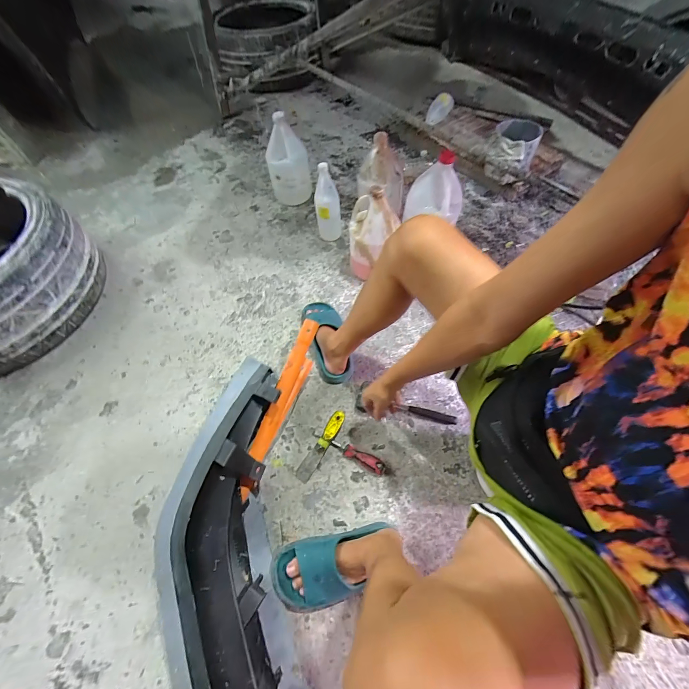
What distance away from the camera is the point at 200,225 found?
46.76 inches

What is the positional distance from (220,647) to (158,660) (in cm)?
17.2

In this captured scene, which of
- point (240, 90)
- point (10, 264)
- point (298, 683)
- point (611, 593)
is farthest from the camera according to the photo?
point (240, 90)

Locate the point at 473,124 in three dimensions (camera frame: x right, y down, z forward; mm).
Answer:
(581, -990, 1344)

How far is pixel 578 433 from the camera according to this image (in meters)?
0.34

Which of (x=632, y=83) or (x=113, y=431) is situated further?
(x=632, y=83)

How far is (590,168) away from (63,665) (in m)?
2.17

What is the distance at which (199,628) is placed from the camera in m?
0.53

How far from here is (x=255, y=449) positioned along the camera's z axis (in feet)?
2.28

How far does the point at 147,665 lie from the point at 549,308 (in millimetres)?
927

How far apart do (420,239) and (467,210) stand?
33.73 inches

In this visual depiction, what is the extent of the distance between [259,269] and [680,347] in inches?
40.62

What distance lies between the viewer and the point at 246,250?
3.670ft

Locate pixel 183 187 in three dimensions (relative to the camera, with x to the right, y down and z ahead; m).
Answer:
(-0.717, -0.701, 1.335)

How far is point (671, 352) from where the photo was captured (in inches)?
9.77

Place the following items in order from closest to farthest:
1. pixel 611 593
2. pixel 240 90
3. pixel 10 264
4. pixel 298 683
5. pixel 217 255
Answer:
pixel 611 593 → pixel 298 683 → pixel 10 264 → pixel 217 255 → pixel 240 90

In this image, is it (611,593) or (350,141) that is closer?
(611,593)

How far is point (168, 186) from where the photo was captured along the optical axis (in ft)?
4.35

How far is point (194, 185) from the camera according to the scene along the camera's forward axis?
1.33 meters

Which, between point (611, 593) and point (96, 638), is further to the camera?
point (96, 638)

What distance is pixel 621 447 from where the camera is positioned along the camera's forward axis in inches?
11.63

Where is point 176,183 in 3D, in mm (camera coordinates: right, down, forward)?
(-757, -728, 1351)

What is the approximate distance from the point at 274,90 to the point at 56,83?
0.96 metres
